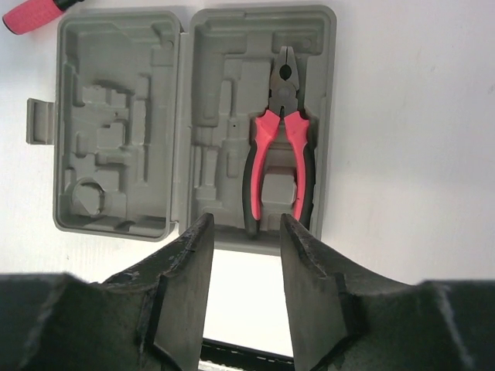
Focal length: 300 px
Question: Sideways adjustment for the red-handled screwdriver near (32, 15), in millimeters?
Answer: 206mm left

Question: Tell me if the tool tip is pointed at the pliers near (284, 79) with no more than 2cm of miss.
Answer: nope

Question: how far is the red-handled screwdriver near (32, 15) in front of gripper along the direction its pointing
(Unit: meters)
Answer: 0.229m

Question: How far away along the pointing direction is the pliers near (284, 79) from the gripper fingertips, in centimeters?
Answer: 14.1cm

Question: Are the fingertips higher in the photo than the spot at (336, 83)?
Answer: nope

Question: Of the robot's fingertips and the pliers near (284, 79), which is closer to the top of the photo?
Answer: the pliers near (284, 79)

